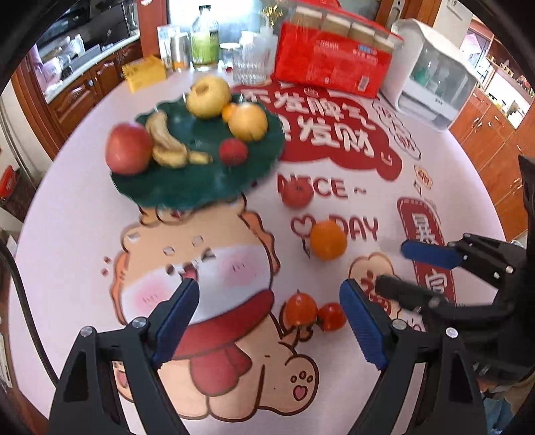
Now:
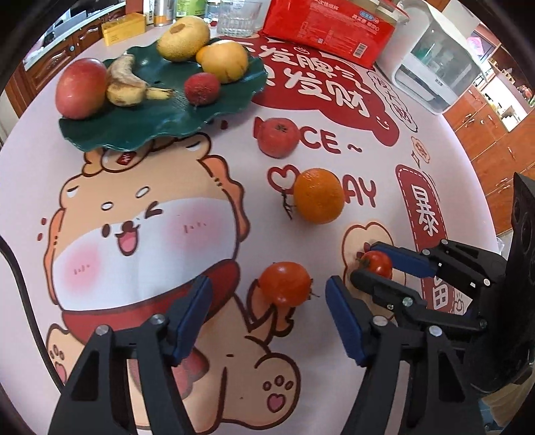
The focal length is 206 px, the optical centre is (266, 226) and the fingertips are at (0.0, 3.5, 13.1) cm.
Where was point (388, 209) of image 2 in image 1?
[389, 240]
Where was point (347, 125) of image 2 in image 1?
[353, 169]
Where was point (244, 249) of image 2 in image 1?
[276, 281]
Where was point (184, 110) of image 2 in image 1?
[221, 172]
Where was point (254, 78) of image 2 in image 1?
[274, 138]
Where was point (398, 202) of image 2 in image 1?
[399, 232]
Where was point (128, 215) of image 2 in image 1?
[187, 258]
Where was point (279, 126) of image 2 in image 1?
[297, 188]
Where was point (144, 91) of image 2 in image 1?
[186, 156]
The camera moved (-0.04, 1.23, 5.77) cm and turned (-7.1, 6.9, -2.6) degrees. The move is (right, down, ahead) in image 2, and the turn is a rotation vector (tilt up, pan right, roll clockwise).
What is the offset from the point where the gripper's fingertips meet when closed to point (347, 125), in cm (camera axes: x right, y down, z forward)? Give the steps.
Same point in image 1: (353, 169)
Lens distortion: too large to triangulate
Depth ≈ 21.9 cm
Right of the camera ≈ 10.0 cm
Down from the camera ≈ -12.6 cm
From the fingertips = (right, down, depth) - fingertips = (10.0, -12.6, 21.9) - (0.0, 3.5, 13.1) = (10.0, -16.1, 8.8) cm
Between the fingers? no
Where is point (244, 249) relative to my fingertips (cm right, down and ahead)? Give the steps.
Same point in image 1: (276, 281)
Lens distortion: small
Without the rotation = (276, 281) rotated by (7.1, -6.9, 2.6) degrees = (249, 254)
Disparity in x = 249 - 244 = 5 px, too small to triangulate
Depth ≈ 13.8 cm
Right of the camera = (x - centre x) * depth / focal length = (244 - 266) * 13.8 / 206 = -1.5 cm
Down from the camera = (y - centre y) * depth / focal length = (249 - 226) * 13.8 / 206 = 1.5 cm
From the fingertips = (right, down, depth) - fingertips = (-1.5, 1.5, 13.8) - (0.0, 3.5, 13.1) = (-1.5, -2.0, 0.7) cm
Between the fingers? maybe
